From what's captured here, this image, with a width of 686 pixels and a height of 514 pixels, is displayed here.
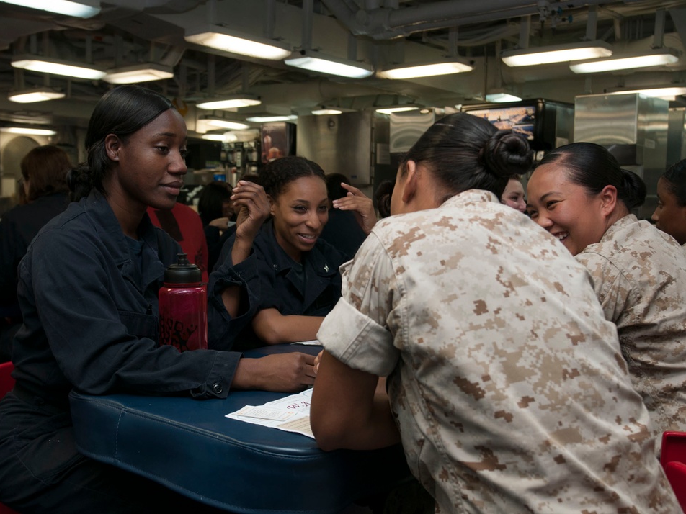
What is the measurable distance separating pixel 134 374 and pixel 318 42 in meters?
6.81

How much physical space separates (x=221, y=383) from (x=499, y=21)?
7.43 metres

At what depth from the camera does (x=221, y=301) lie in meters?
2.23

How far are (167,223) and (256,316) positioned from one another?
5.85 ft

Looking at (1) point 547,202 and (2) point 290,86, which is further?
(2) point 290,86

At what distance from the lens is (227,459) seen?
1.33 meters

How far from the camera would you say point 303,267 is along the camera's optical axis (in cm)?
301

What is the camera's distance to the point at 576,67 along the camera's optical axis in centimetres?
713

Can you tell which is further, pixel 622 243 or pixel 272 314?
pixel 272 314

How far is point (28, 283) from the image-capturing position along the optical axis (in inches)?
68.6

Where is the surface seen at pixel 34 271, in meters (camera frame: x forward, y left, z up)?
(1.69, 0.78, -0.04)

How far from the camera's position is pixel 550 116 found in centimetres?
652

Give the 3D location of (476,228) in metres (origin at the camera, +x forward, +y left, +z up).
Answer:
(1.26, -0.25, 0.05)

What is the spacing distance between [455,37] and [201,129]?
7080mm

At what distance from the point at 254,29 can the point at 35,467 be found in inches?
242

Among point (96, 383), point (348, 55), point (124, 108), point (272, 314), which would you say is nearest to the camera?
point (96, 383)

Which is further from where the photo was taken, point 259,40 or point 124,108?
point 259,40

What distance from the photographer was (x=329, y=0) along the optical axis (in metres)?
6.37

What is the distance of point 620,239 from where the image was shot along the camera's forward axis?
2039 mm

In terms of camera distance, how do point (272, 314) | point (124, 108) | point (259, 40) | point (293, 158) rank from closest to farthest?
point (124, 108), point (272, 314), point (293, 158), point (259, 40)

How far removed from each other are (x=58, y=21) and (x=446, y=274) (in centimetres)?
573

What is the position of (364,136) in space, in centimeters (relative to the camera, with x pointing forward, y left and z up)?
(848, -27, 154)

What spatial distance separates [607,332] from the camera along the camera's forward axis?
128cm
